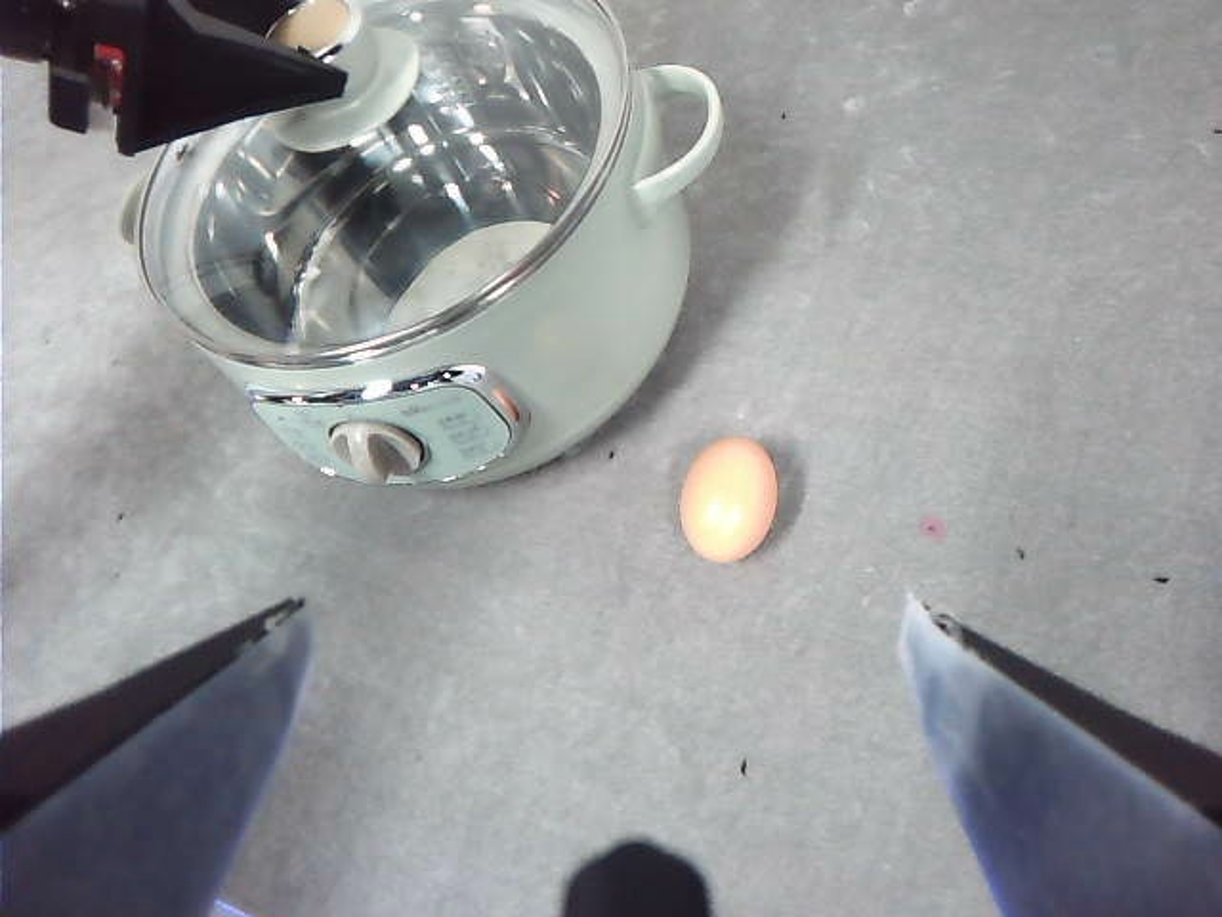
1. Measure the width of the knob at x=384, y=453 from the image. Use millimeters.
Looks like 39 mm.
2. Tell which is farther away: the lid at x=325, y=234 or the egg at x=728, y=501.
The lid is deeper.
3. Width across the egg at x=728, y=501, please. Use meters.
0.042 m or so.
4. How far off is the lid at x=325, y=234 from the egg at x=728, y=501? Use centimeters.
It comes to 26.4 cm.
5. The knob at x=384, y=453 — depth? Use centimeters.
The knob at x=384, y=453 sits about 37.0 cm away.
